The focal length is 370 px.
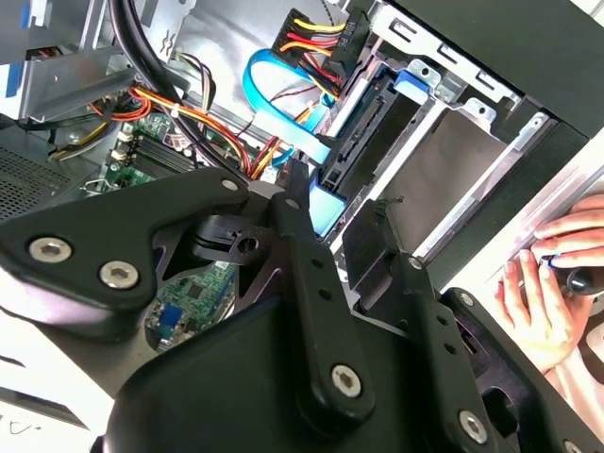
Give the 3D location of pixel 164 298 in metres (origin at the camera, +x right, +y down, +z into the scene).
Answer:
(-0.163, 0.089, 0.446)

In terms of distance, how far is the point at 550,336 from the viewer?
400mm

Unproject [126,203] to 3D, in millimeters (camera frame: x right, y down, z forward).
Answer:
(-39, -5, 83)

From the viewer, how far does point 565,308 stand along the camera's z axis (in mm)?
381

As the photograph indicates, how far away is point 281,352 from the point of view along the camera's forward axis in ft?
0.233

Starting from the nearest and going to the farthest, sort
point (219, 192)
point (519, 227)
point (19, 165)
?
point (219, 192) → point (19, 165) → point (519, 227)

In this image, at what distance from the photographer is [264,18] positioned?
1.006 feet

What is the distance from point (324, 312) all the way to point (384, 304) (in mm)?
45

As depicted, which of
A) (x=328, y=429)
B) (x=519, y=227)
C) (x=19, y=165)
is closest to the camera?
(x=328, y=429)

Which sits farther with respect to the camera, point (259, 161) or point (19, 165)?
point (19, 165)

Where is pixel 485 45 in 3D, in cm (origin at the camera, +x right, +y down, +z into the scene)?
(7.8, -7.5, 15.6)

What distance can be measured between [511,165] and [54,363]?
0.200 metres

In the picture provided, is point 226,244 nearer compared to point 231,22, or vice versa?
point 226,244

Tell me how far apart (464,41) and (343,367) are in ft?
0.490

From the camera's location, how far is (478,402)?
0.075 meters

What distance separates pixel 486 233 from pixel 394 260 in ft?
0.347

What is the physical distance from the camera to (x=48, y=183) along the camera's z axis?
319 mm

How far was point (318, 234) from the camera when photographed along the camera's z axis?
22.5 centimetres

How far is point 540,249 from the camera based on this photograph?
0.387 meters

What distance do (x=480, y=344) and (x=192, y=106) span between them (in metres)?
0.309

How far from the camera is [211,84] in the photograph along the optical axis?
28.4cm

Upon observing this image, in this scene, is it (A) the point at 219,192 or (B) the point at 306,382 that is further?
(A) the point at 219,192

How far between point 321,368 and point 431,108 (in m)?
0.164
